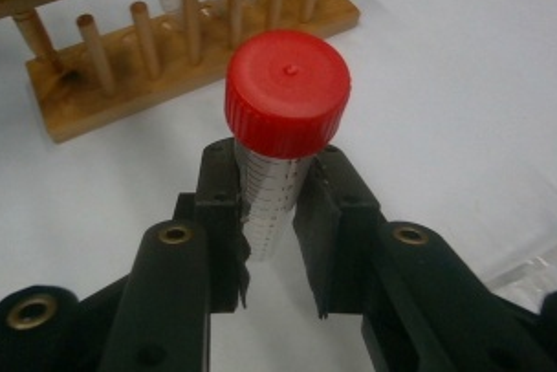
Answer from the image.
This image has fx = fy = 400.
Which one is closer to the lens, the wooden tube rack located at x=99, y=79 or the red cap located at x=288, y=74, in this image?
Looking at the wooden tube rack located at x=99, y=79 and the red cap located at x=288, y=74, the camera sits closer to the red cap.

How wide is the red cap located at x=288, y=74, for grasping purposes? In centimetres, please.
The width of the red cap located at x=288, y=74 is 1.8 cm.

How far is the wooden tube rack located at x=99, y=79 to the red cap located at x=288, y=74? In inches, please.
As the crow flies, the wooden tube rack located at x=99, y=79 to the red cap located at x=288, y=74 is 8.3 in.

